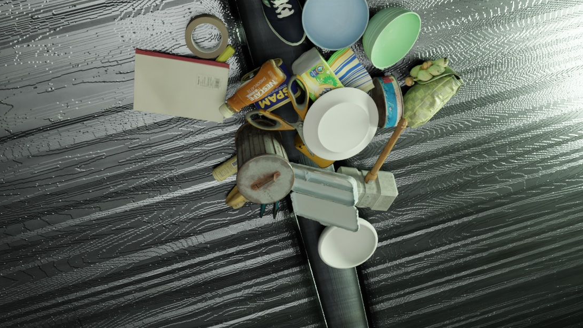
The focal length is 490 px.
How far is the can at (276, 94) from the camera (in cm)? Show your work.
Opposite edges: (240, 87), (284, 64)
Actual size: about 11.8 cm
Size in pixels = sqrt((284 - 240)^2 + (87 - 64)^2) = 50 px
Distance from the camera = focal length * actual size / size in pixels = 490 * 11.8 / 50 = 115.6 cm
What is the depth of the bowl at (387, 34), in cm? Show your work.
Opposite edges: (388, 7), (388, 67)
Actual size: about 14.0 cm
Size in pixels = 67 - 7 = 60 px
Distance from the camera = focal length * actual size / size in pixels = 490 * 14.0 / 60 = 114.3 cm
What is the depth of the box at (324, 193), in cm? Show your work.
Opposite edges: (291, 163), (355, 231)
Actual size: about 24.7 cm
Size in pixels = sqrt((355 - 291)^2 + (231 - 163)^2) = 93 px
Distance from the camera = focal length * actual size / size in pixels = 490 * 24.7 / 93 = 130.1 cm
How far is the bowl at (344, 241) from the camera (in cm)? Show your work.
Opposite edges: (318, 243), (377, 243)
Actual size: about 17.5 cm
Size in pixels = 377 - 318 = 59 px
Distance from the camera = focal length * actual size / size in pixels = 490 * 17.5 / 59 = 145.3 cm
